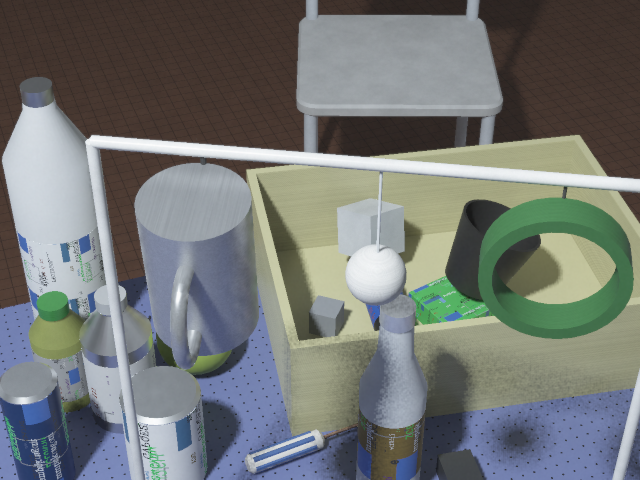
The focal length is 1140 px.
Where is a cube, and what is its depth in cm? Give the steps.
Position in the image: (326, 316)
Endpoints: (309, 316), (343, 316)
Size in pixels = 343 − 309 = 34 px
Actual size ≈ 3.8 cm
Distance = focal length × actual size ÷ size in pixels = 1140 × 3.8 ÷ 34 = 127.4 cm
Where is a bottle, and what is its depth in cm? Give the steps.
Position in the image: (61, 347)
Endpoints: (32, 353), (81, 350)
Size in pixels = √((81 − 32)² + (353 − 350)²) = 49 px
Actual size ≈ 4.8 cm
Distance = focal length × actual size ÷ size in pixels = 1140 × 4.8 ÷ 49 = 111.7 cm
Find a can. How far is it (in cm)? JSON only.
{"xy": [168, 424], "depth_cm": 101.1}
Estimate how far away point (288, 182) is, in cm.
130.8
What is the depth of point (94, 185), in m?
0.721
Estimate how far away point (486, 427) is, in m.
1.150
